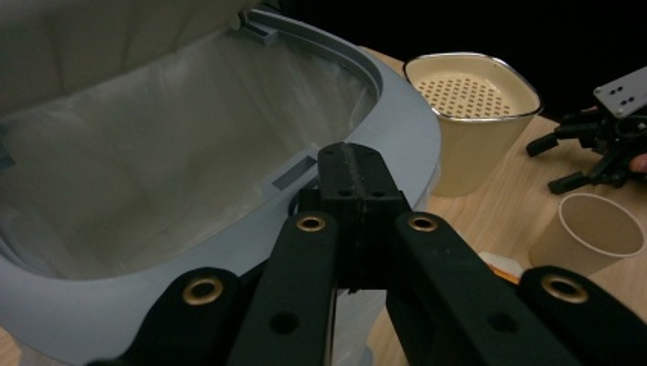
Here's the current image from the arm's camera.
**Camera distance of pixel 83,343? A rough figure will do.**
74 millimetres

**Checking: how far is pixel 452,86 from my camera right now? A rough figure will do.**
428 millimetres

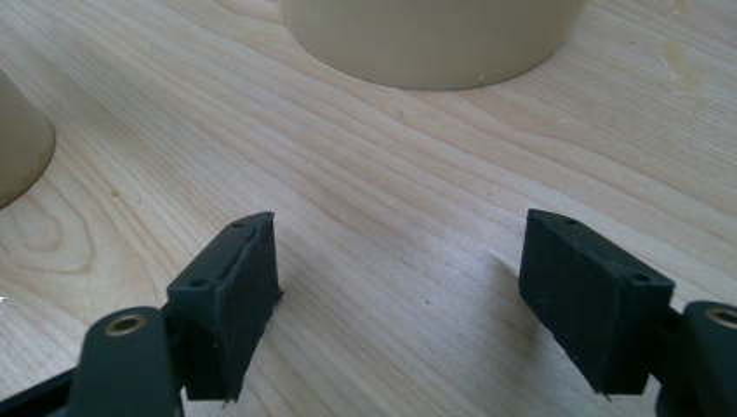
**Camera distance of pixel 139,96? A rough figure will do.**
143 millimetres

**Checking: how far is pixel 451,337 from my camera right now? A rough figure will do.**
99 millimetres

